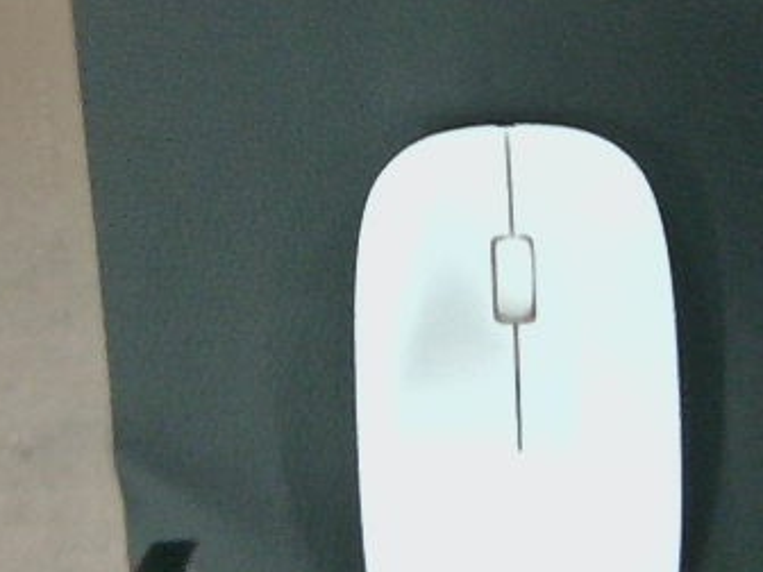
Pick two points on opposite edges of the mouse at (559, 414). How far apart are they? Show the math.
Physical size ≈ 5.8 cm
Opposite edges: (357, 419), (680, 412)
Size in the image = √((680 − 357)² + (419 − 412)²) = 323 px
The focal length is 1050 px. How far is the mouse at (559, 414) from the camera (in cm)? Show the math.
Depth = focal length × physical size ÷ size in the image = 1050 × 5.8 ÷ 323 = 18.9 cm
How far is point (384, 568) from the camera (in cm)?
19.3
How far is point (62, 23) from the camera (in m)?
0.204
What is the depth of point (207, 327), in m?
0.210
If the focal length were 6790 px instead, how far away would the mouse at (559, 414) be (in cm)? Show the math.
Depth = focal length × physical size ÷ size in the image = 6790 × 5.8 ÷ 323 = 121.9 cm
